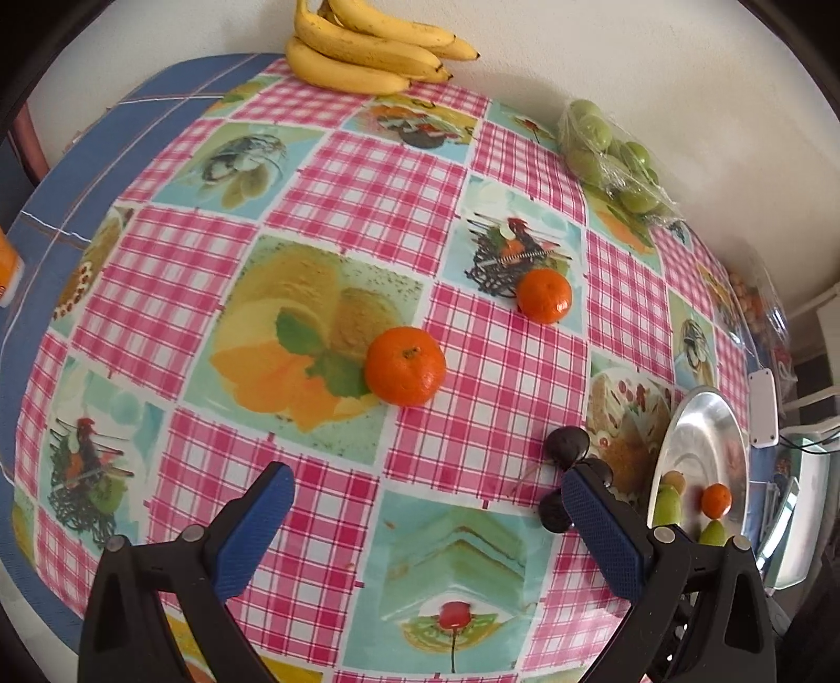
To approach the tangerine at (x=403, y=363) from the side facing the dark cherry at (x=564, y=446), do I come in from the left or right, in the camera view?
right

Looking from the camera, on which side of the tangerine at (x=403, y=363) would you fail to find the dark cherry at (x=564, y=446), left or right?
left

